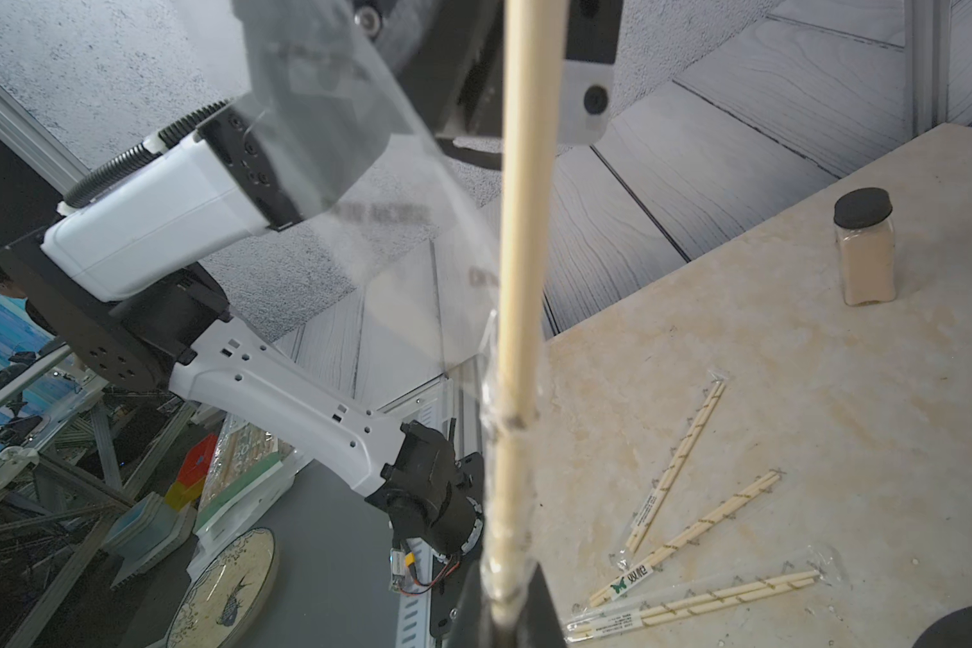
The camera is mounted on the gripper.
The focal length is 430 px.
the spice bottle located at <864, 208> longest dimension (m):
0.107
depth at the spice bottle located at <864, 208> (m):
0.395
